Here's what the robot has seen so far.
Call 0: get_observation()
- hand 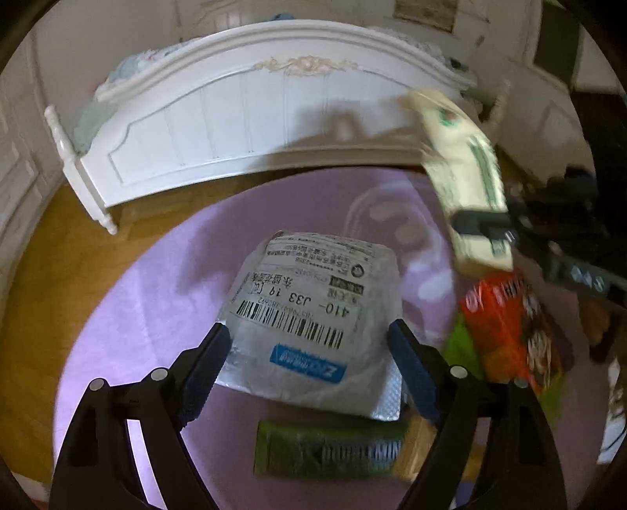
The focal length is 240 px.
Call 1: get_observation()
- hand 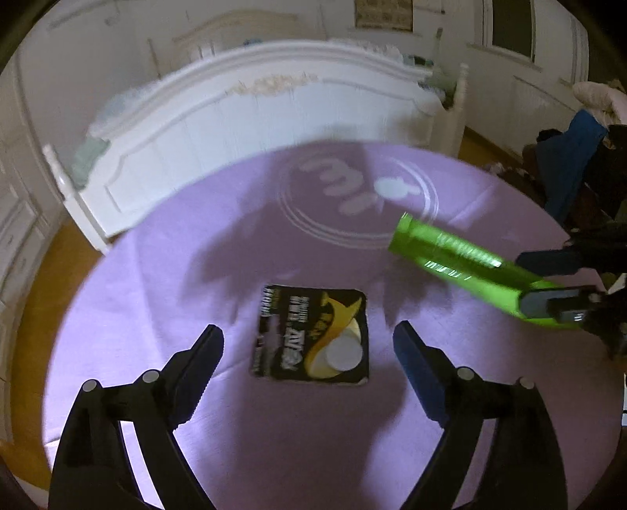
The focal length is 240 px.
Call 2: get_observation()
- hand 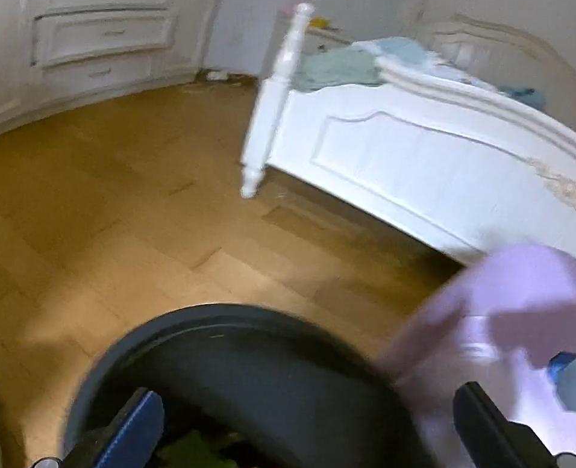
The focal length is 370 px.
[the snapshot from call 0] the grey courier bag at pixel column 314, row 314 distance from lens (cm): 10.9
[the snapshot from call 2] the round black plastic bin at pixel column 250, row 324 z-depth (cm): 30.8
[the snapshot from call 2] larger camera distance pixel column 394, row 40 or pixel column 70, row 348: pixel column 394, row 40
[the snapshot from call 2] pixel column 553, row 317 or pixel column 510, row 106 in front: pixel column 553, row 317
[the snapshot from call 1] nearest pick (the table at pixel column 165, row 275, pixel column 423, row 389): pixel column 423, row 389
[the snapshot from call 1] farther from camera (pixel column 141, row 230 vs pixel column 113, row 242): pixel column 113, row 242
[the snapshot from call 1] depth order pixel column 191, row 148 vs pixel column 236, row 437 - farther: pixel column 191, row 148
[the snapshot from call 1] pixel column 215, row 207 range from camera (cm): 20.1
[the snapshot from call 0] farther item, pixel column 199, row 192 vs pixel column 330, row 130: pixel column 199, row 192
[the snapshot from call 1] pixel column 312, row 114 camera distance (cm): 79.0
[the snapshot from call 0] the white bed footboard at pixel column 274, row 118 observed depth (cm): 70.4
